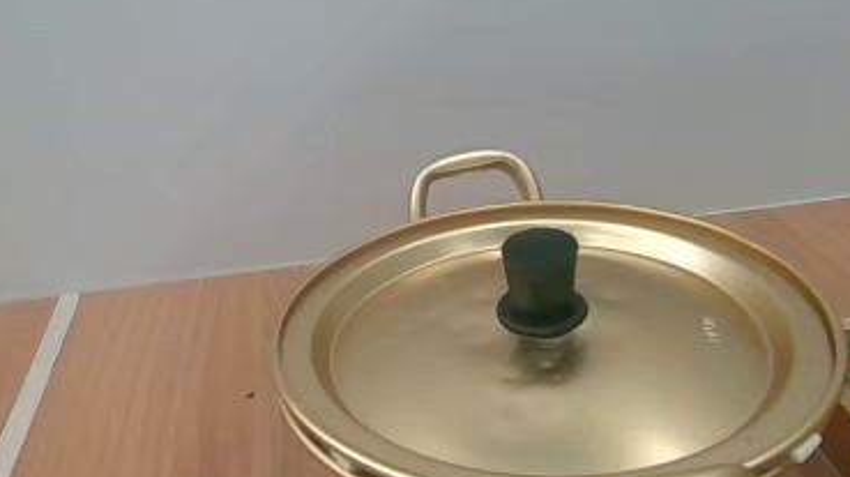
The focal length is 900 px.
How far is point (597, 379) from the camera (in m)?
0.25
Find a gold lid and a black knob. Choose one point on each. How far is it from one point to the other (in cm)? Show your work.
Gold lid: pixel (706, 356), depth ≈ 25.8 cm
Black knob: pixel (542, 305), depth ≈ 26.9 cm
Difference in the image plane ≈ 4.7 cm
Depth difference = 26.9 − 25.8 = 1.1 cm
Total distance = √(difference in the image plane² + depth difference²) = √(4.7² + 1.1²) = 4.8 cm
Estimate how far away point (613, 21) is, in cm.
43.0
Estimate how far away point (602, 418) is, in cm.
24.0
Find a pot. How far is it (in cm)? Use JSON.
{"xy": [551, 397], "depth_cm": 25.0}
